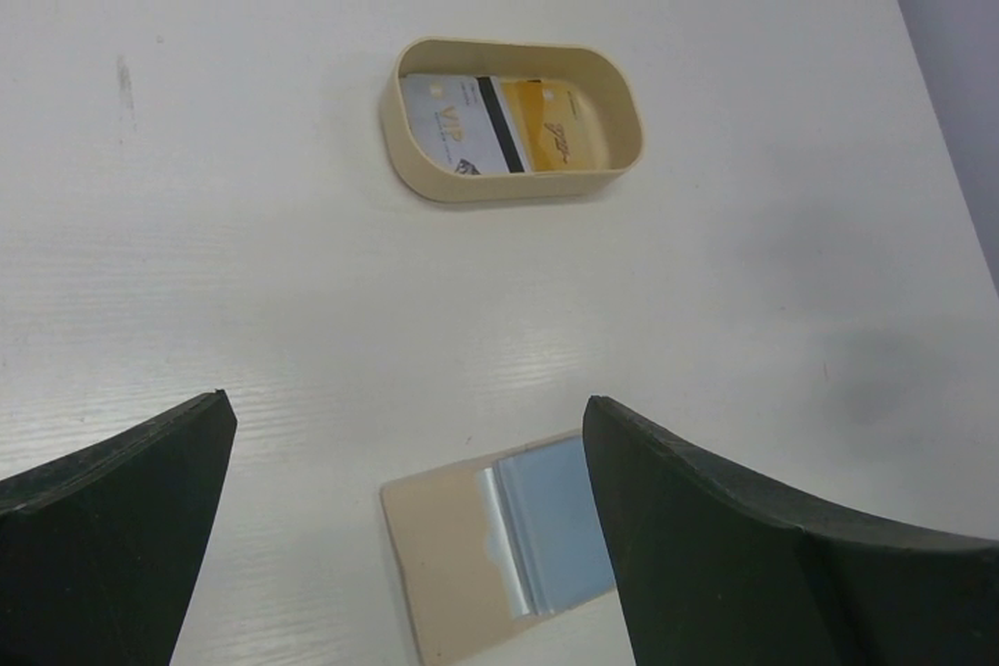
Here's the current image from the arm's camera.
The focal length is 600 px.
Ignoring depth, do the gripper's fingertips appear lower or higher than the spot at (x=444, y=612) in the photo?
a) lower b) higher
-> b
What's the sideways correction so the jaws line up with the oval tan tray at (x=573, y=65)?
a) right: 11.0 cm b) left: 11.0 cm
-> a
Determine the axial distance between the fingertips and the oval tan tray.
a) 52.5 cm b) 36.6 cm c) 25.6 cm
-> b
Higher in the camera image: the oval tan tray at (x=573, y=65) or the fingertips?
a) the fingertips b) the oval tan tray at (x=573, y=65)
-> b
